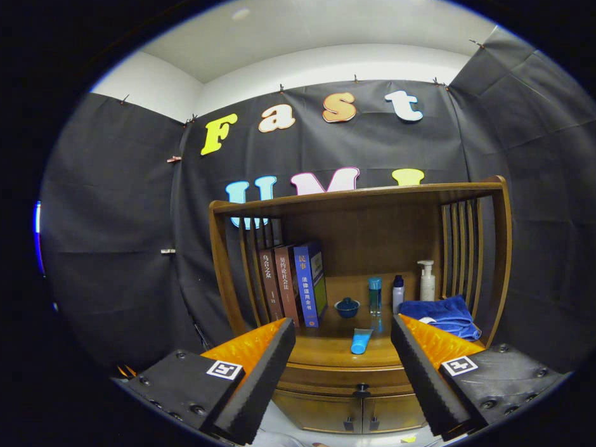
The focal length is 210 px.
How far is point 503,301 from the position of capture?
8.16 inches

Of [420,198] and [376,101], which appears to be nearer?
[420,198]

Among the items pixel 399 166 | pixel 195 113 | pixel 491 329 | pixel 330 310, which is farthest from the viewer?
pixel 195 113

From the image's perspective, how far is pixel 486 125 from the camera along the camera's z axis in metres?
0.62

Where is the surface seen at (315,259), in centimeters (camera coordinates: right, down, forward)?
(4.7, 11.5, 56.8)

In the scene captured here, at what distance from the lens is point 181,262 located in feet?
3.67

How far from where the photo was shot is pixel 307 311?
1.663ft

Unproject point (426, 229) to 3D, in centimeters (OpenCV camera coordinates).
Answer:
(40.8, 1.8, 57.5)

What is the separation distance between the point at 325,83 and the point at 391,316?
55.33 inches

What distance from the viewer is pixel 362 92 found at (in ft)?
3.04

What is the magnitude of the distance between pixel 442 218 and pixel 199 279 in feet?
4.22

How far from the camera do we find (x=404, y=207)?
0.60 metres

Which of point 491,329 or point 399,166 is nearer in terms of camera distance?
point 491,329

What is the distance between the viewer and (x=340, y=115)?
0.95 meters

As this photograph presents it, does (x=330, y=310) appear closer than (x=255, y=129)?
Yes

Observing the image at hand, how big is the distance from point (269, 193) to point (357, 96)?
2.621 feet

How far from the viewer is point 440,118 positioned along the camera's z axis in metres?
0.79

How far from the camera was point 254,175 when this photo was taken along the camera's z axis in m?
1.07

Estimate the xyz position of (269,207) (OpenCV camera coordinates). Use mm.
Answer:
(-55, -35, 398)

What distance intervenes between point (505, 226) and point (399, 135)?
837 millimetres

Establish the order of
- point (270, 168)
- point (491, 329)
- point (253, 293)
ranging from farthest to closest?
point (270, 168)
point (253, 293)
point (491, 329)

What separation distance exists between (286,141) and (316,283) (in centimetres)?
84.9

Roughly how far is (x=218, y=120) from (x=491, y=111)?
164.9 cm
